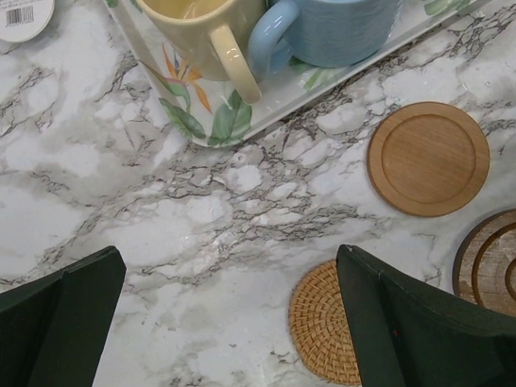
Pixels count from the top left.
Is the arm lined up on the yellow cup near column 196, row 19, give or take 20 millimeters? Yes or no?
No
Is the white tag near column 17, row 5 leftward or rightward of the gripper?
left
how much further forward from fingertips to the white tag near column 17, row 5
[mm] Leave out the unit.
269
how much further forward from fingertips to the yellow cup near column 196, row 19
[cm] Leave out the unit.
14.5
